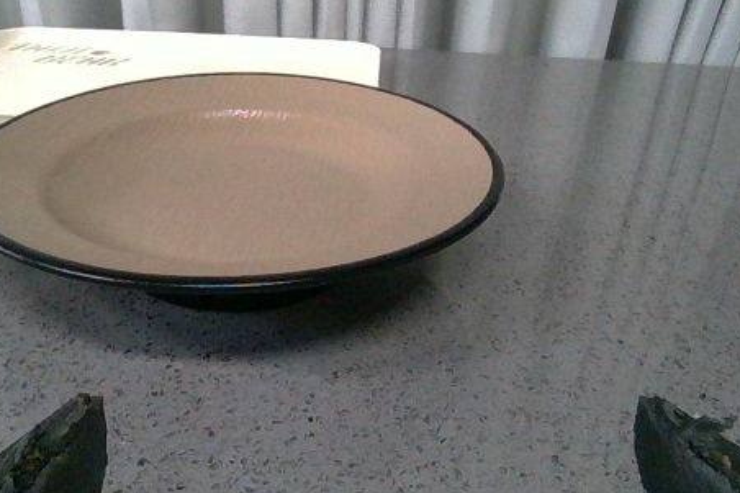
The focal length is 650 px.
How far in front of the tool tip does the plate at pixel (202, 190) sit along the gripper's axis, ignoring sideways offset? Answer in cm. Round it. ~21 centimetres
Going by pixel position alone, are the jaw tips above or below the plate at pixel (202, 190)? below
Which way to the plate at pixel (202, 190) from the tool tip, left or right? left
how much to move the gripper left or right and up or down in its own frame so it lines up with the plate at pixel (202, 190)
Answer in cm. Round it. left by 6 centimetres, down by 5 centimetres
